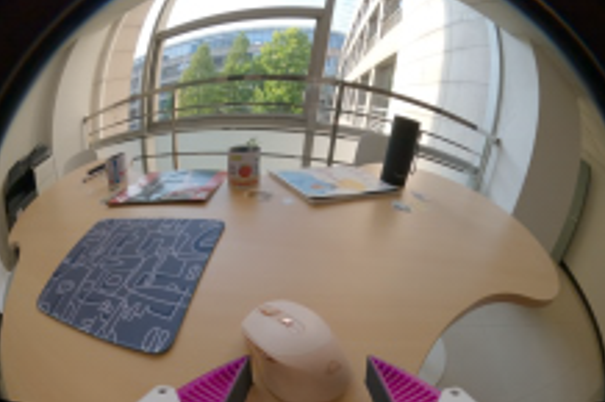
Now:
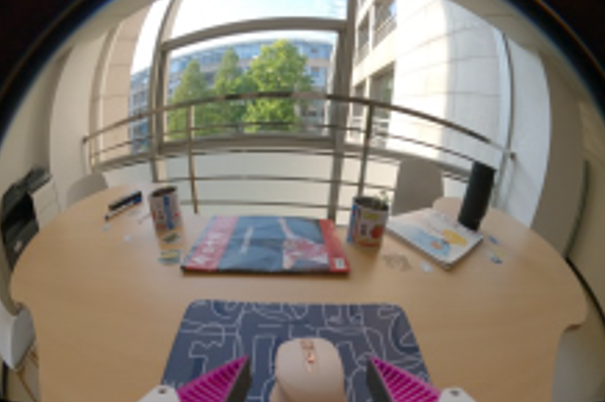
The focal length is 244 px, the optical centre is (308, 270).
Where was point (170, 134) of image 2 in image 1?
[159, 114]
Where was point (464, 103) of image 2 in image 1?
[456, 92]
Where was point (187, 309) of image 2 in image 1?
[96, 224]
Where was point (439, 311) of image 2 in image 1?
[265, 230]
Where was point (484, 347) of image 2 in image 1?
[297, 266]
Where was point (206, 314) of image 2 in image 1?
[102, 226]
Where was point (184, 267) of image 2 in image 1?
[108, 203]
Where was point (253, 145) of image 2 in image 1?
[231, 123]
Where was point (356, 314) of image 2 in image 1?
[183, 225]
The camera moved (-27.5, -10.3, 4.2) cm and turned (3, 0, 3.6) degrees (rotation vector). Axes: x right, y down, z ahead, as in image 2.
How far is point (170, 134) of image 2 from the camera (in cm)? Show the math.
Same point in image 1: (159, 114)
Lens distortion: too large to triangulate
Depth ≈ 156.5 cm
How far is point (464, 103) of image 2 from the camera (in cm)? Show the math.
Same point in image 1: (456, 92)
Lens distortion: too large to triangulate
Depth ≈ 181.7 cm
